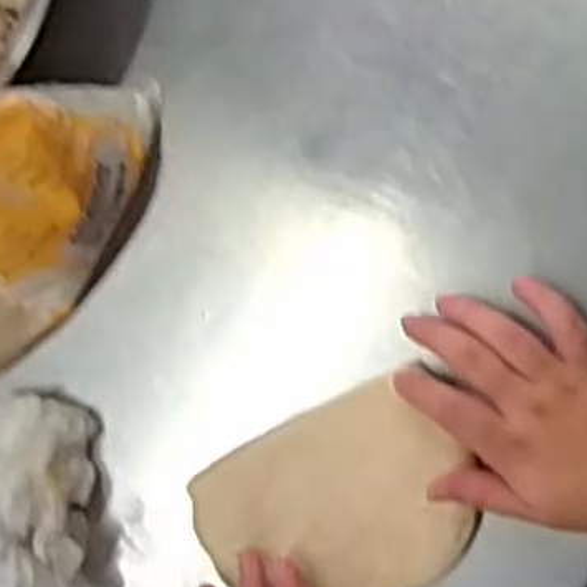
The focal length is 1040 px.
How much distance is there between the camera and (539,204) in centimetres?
51.2

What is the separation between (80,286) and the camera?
562 millimetres

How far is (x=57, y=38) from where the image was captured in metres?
0.571

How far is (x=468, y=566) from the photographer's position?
0.535 metres

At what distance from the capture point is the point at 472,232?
0.523 m

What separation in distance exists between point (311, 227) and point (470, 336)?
0.115 metres

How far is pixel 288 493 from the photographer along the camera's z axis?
52.8 centimetres

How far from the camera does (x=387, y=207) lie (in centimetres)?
53.9

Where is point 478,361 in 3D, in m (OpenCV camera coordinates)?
(0.086, 0.031, 0.475)

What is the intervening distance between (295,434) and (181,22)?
0.223 meters

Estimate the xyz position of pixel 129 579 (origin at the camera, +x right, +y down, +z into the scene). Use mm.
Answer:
(-88, 156, 572)

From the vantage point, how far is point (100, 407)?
0.573 metres

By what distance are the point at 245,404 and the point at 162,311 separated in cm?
6.6

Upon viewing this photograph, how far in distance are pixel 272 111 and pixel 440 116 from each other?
0.090 m

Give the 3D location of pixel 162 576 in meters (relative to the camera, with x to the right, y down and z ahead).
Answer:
(-0.070, 0.154, 0.571)

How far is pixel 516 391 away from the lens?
0.472 meters

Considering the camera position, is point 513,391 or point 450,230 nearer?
point 513,391

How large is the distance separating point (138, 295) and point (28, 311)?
0.055m

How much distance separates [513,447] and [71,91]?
27.9 centimetres
